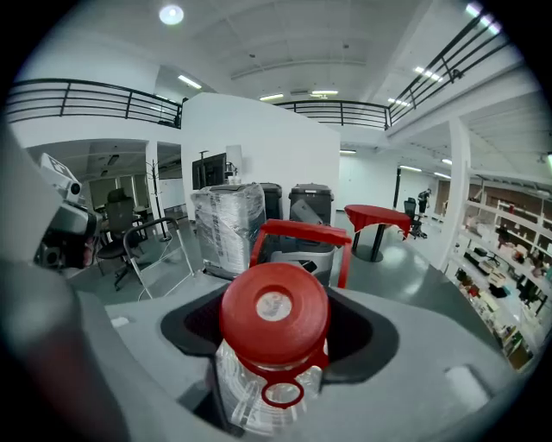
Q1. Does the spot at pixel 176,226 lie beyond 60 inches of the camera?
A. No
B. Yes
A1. A

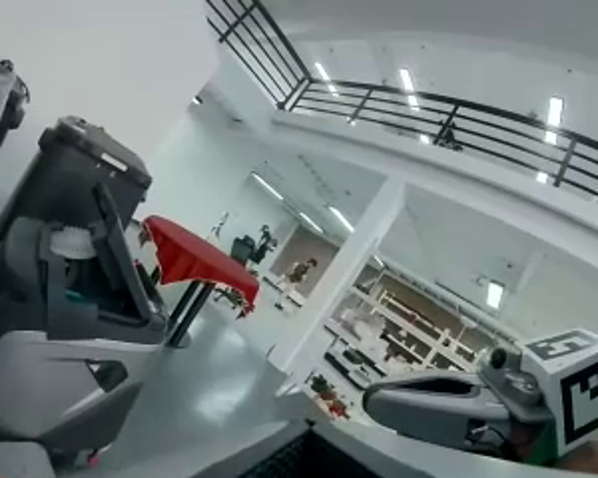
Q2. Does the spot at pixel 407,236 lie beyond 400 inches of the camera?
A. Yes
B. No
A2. B

